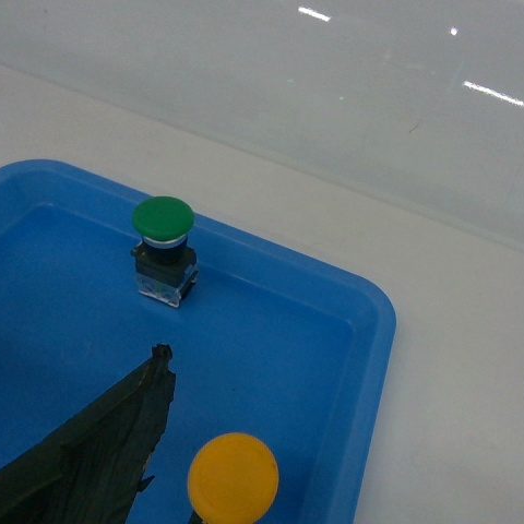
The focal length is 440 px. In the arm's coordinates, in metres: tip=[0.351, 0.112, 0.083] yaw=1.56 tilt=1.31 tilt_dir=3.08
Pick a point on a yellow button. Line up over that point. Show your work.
Yellow button: at (233, 477)
Spot straight below the gripper: below the picture
Offset right in the picture: about -0.022 m
Offset up in the picture: about 0.011 m
Picture right, in the arm's axes = (cos(yaw), sin(yaw)) = (cos(1.56), sin(1.56)) = (0.011, 1.000)
Picture up, in the arm's axes = (-sin(yaw), cos(yaw)) = (-1.000, 0.011)
Move = offset right * picture right + offset up * picture up = -0.022 * (0.011, 1.000) + 0.011 * (-1.000, 0.011) = (-0.011, -0.022) m
Target = tip + move = (0.351, 0.112) + (-0.011, -0.022) = (0.340, 0.090) m
Distance to move = sqrt((-0.011)^2 + (-0.022)^2) = 0.025 m
Already lined up (within 0.02 m)? 0.025 >= 0.02, so no
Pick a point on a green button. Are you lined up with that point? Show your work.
Green button: at (163, 217)
Spot straight below the gripper: below the picture
Offset right in the picture: about -0.088 m
Offset up in the picture: about 0.158 m
Picture right, in the arm's axes = (cos(yaw), sin(yaw)) = (cos(1.56), sin(1.56)) = (0.011, 1.000)
Picture up, in the arm's axes = (-sin(yaw), cos(yaw)) = (-1.000, 0.011)
Move = offset right * picture right + offset up * picture up = -0.088 * (0.011, 1.000) + 0.158 * (-1.000, 0.011) = (-0.159, -0.086) m
Target = tip + move = (0.351, 0.112) + (-0.159, -0.086) = (0.192, 0.026) m
Distance to move = sqrt((-0.159)^2 + (-0.086)^2) = 0.181 m
Lined up (within 0.02 m)? 0.181 >= 0.02, so no
